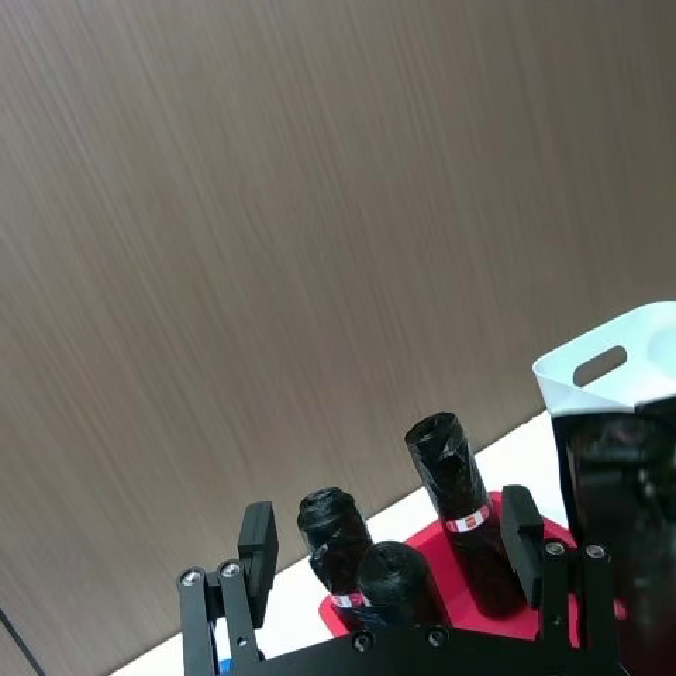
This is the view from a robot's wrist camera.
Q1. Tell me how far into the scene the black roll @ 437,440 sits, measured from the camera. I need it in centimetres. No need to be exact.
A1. The camera is 40 cm from the black roll @ 437,440.

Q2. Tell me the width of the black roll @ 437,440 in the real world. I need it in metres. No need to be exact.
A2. Around 0.04 m, I'd say.

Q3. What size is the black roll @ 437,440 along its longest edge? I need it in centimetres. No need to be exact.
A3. 16 cm end to end.

